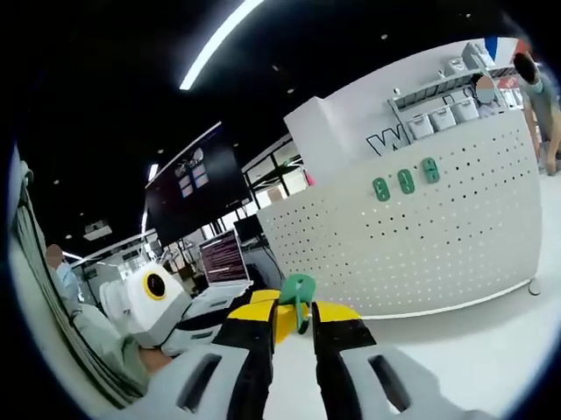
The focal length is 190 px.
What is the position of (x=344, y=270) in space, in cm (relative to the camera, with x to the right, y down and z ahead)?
(12.6, 13.1, 41.1)

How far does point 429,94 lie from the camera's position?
60.26 inches

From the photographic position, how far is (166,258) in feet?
12.01

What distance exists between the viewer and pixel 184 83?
46.99 inches

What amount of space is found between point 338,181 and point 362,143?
259.6 cm

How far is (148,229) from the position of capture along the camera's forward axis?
4201 millimetres

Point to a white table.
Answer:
(465, 349)

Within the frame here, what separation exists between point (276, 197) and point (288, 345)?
4223 millimetres

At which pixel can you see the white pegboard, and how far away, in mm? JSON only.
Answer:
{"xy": [438, 235], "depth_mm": 264}

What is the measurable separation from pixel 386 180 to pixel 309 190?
0.17 metres

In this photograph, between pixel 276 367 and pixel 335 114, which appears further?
pixel 335 114

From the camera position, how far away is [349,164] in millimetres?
2598

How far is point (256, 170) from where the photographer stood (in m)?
4.77

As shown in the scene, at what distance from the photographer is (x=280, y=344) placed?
44.1 cm

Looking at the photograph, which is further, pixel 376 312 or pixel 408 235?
pixel 376 312

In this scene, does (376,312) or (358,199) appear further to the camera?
(376,312)

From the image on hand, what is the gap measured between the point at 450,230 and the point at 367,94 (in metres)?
2.85

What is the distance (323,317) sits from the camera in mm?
86

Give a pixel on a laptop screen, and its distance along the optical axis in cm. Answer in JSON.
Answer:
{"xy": [223, 259], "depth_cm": 80.4}

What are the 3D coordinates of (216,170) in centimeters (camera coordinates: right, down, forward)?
(-28.9, -17.3, 65.8)
